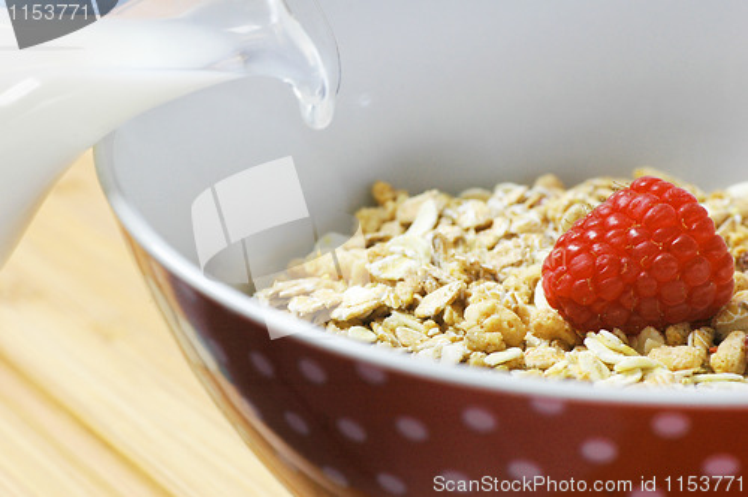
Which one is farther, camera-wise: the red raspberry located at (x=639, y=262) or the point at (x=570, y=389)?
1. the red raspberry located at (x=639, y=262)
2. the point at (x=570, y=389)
1.
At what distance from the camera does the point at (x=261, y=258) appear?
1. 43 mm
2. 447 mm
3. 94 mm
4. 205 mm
4.
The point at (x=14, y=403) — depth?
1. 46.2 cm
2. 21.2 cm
2.
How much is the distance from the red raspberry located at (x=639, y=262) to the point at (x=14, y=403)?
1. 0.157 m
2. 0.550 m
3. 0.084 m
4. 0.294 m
3.
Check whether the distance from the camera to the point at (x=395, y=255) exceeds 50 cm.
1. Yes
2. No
2.
